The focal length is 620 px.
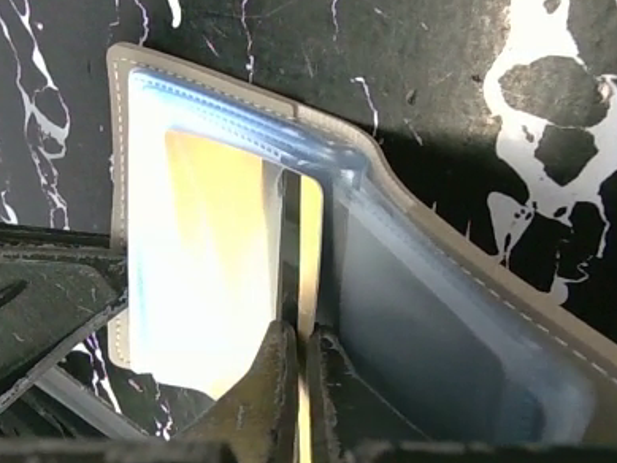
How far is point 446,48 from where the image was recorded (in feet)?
0.365

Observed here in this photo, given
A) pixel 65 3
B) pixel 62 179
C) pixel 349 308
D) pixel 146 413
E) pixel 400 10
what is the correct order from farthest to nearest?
pixel 146 413, pixel 62 179, pixel 65 3, pixel 349 308, pixel 400 10

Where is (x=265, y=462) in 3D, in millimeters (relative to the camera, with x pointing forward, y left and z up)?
(70, 5, -26)

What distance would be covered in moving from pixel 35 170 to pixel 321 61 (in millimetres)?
136

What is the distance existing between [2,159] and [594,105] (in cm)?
20.9

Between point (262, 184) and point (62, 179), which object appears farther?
point (62, 179)

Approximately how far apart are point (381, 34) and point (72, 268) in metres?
0.110

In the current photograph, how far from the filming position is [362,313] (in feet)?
0.435

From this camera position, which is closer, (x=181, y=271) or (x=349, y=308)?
(x=349, y=308)

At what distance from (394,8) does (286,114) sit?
0.035 m

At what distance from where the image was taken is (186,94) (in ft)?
0.485

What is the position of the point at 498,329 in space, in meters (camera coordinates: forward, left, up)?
(0.118, -0.036, -0.019)

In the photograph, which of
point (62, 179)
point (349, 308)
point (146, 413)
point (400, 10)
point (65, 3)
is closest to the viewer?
point (400, 10)

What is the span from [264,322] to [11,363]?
0.078 meters

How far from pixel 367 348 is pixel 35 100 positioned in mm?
138

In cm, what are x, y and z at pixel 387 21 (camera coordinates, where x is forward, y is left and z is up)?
(11.6, -1.5, 3.9)

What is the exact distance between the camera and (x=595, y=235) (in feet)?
0.355

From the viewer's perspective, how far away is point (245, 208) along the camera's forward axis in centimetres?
14.9

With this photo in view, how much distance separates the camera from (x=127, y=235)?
183mm

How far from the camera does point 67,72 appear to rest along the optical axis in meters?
0.184

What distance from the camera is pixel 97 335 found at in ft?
0.815

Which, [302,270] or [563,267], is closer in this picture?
[563,267]

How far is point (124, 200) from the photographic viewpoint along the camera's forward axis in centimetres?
18.3
